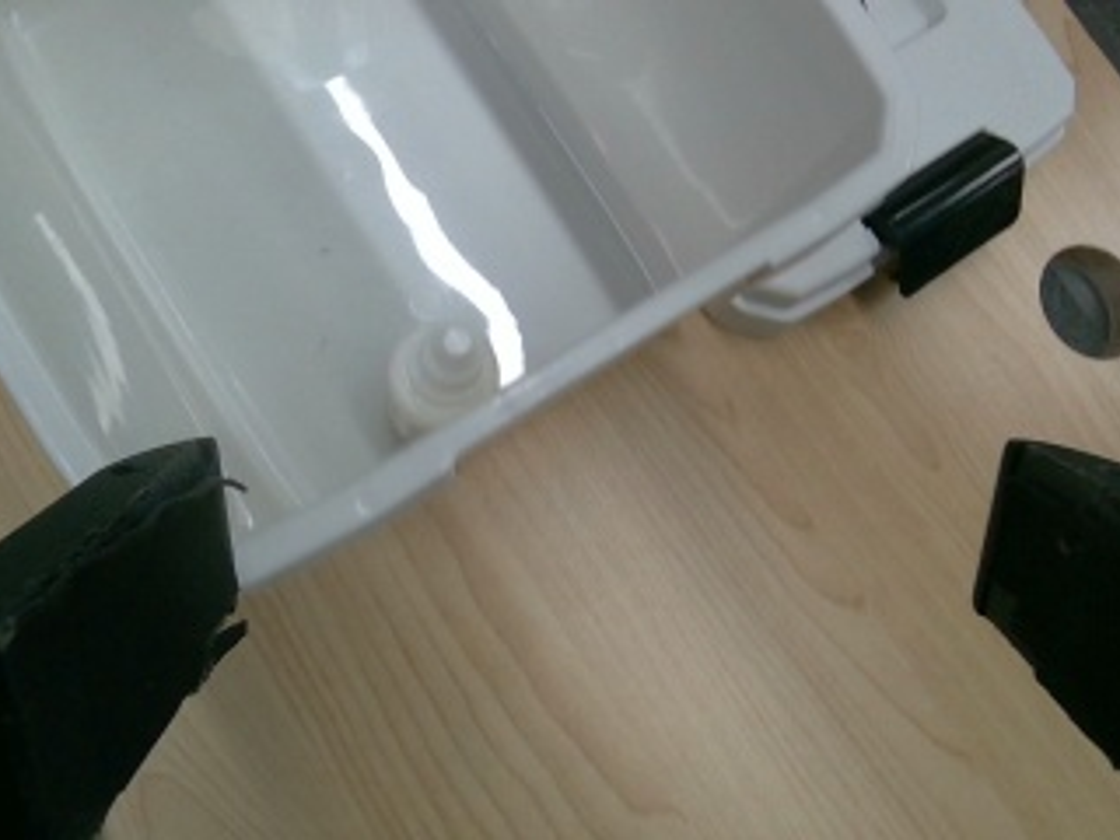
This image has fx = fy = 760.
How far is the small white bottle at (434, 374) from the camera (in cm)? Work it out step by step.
Real size ≈ 3.7 cm
Opposite edges: (391, 397), (488, 348)
Size in the image = sqrt((488 - 391)^2 + (397 - 348)^2) = 109 px
Depth = focal length * real size / size in the image = 760 * 3.7 / 109 = 25.8 cm
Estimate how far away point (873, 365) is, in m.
0.287
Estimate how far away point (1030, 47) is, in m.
0.290
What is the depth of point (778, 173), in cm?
19.9
